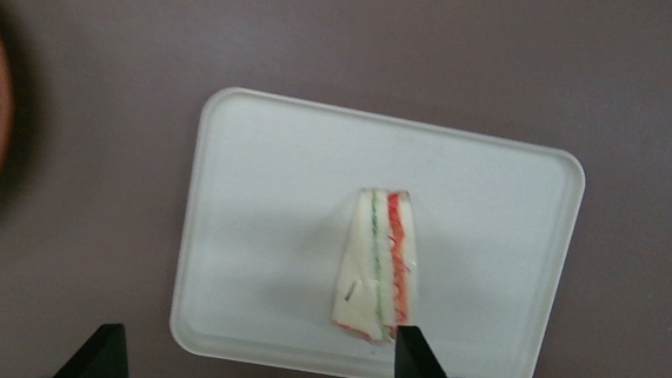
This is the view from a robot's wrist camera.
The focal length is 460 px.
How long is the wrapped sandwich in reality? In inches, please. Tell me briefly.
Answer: The actual length of the wrapped sandwich is close to 5.9 in.
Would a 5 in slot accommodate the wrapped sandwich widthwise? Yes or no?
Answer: Yes
